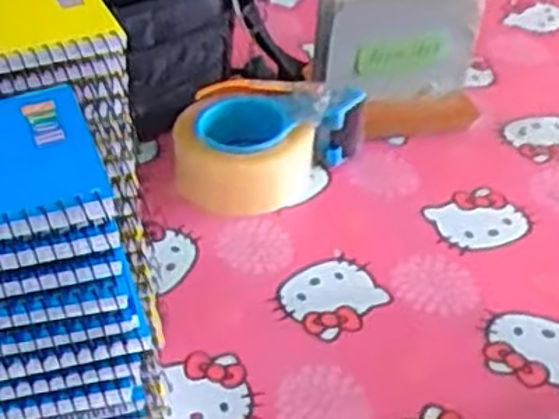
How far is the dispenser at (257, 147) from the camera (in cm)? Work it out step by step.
Endpoints: (173, 140), (361, 140)
Physical size ≈ 16.6 cm
Apparent size = 361 − 173 = 188 px
Focal length ≈ 870 px
Distance = focal length × physical size ÷ apparent size = 870 × 16.6 ÷ 188 = 76.8 cm
